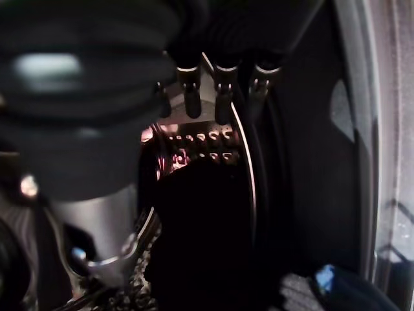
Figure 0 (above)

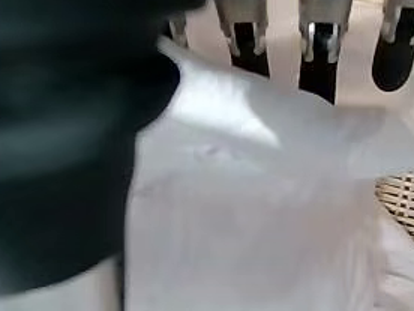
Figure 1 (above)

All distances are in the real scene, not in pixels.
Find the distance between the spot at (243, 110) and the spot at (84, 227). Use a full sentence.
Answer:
Between the spot at (243, 110) and the spot at (84, 227), the distance is 9.1 cm.
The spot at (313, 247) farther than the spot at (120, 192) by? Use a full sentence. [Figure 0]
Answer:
Taking the spot at (120, 192) as the reference, the spot at (313, 247) is farther away by 7.7 cm.
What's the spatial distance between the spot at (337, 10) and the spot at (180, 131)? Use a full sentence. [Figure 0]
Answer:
The estimated distance from the spot at (180, 131) to the spot at (337, 10) is 45.2 cm.
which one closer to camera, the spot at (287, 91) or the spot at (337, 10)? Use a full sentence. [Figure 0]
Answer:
In the comparison between the spot at (287, 91) and the spot at (337, 10), the closer to the camera is the spot at (337, 10).
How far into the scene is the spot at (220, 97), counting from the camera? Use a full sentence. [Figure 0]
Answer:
The camera is separated from the spot at (220, 97) by 13.1 cm.
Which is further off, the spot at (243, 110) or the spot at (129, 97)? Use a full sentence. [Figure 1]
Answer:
Checking the spot at (243, 110) against the spot at (129, 97), the farther from the camera turns out to be the spot at (243, 110).
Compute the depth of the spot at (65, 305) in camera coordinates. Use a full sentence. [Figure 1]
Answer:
The camera is separated from the spot at (65, 305) by 7.3 cm.
